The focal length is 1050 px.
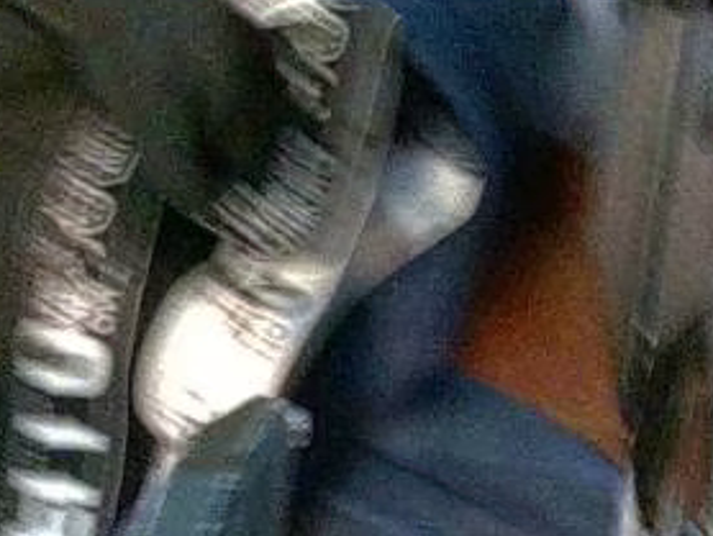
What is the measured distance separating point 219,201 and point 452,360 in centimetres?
9.5

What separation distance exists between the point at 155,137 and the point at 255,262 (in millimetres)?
48

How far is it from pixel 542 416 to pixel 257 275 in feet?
0.336

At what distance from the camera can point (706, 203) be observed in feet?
0.431

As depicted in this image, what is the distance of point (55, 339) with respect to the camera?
13.04 inches

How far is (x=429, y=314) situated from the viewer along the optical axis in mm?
334

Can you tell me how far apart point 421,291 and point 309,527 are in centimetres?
8.4

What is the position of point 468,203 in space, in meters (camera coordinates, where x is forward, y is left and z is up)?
(0.324, -0.035, 0.019)

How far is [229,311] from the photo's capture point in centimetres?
32.2

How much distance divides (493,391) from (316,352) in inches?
2.48

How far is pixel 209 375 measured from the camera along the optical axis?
320 mm

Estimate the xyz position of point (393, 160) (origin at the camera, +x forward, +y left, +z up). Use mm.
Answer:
(324, -12, 33)

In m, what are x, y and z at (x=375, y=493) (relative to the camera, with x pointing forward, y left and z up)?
(0.341, -0.007, -0.074)

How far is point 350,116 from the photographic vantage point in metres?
0.321

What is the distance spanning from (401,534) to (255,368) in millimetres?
75

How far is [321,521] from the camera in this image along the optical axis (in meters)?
0.336

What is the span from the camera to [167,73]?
1.049ft

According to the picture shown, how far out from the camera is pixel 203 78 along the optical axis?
319 mm
